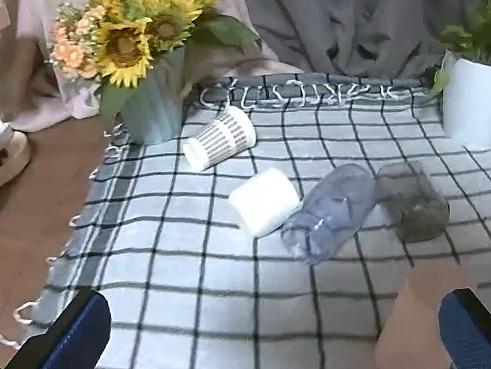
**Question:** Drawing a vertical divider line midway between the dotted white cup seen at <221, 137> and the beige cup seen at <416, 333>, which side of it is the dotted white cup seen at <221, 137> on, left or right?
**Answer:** left

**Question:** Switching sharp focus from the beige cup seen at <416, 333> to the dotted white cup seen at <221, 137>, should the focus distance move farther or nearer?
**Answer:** farther

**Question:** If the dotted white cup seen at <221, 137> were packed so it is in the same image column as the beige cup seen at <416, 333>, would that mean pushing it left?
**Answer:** no

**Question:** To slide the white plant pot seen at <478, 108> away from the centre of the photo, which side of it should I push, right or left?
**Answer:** left

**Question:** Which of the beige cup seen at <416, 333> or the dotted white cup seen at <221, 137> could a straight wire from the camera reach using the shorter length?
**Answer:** the beige cup

